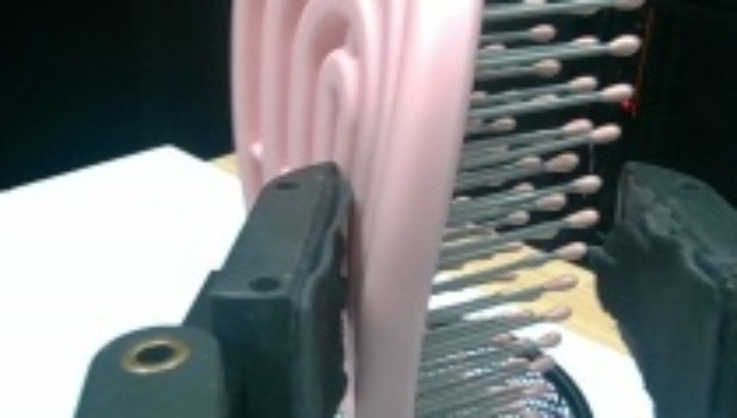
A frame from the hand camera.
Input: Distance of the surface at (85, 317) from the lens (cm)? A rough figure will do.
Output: 39 cm
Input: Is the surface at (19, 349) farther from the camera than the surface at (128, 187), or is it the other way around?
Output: the surface at (128, 187)
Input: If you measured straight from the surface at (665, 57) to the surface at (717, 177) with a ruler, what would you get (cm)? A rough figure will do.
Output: 37 cm
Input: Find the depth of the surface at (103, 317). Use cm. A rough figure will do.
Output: 39 cm
